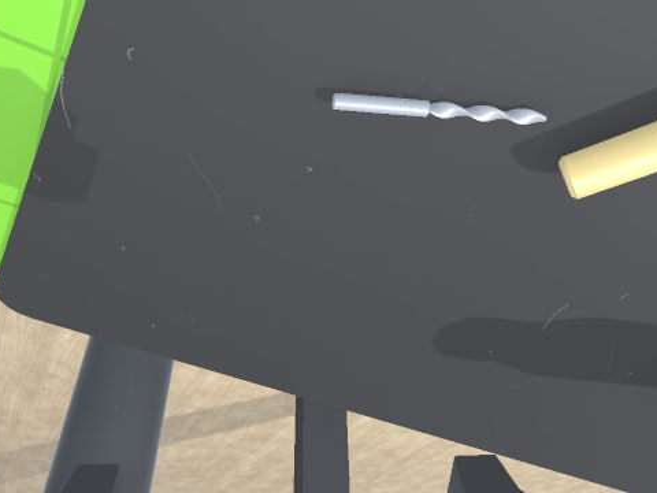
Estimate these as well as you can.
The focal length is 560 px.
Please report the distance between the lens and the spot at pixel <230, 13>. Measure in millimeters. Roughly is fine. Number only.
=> 123
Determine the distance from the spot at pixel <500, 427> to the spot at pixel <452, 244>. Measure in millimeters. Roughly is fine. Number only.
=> 153
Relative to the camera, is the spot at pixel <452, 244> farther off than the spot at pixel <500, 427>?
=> No.
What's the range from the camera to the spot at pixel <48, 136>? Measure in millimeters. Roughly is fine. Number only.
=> 147
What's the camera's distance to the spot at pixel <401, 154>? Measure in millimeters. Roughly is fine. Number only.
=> 155
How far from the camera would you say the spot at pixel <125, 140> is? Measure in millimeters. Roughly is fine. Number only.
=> 149
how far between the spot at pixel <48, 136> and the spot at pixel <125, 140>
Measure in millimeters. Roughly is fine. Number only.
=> 21
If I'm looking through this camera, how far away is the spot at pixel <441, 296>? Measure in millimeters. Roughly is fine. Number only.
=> 206
